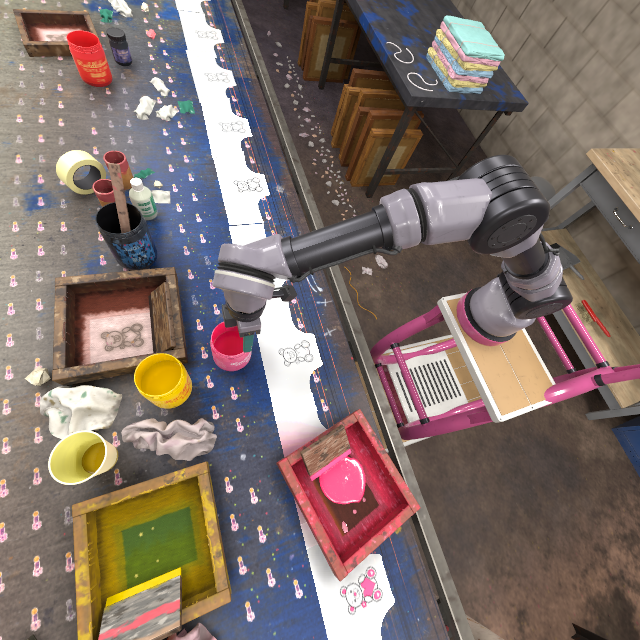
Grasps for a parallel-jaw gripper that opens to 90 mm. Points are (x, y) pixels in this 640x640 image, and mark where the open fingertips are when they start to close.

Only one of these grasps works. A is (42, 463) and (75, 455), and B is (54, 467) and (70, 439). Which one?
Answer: A

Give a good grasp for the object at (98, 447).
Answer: [[97, 431], [100, 472]]

